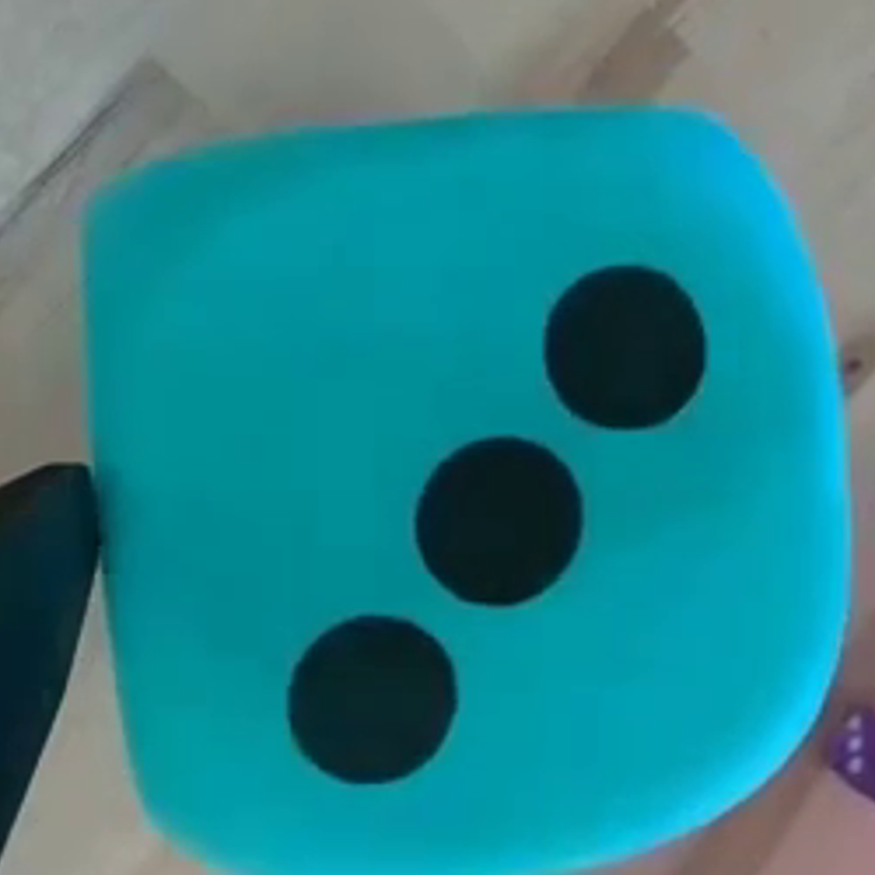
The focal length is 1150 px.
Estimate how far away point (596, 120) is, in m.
0.115
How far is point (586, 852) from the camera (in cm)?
11.5
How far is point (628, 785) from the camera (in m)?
0.114
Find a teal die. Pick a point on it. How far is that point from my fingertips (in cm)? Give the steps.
Where the fingertips would meet: pixel (534, 530), depth ≈ 10.9 cm
Teal die: pixel (467, 530), depth ≈ 11.2 cm
Ahead = object depth − fingertip depth = 11.2 − 10.9 = 0.3 cm
Right of the fingertips ≈ -0.6 cm
Down from the fingertips ≈ 0.1 cm
Distance = √(ahead² + right² + down²) = √(0.3² + (-0.6)² + 0.1²) = 0.7 cm
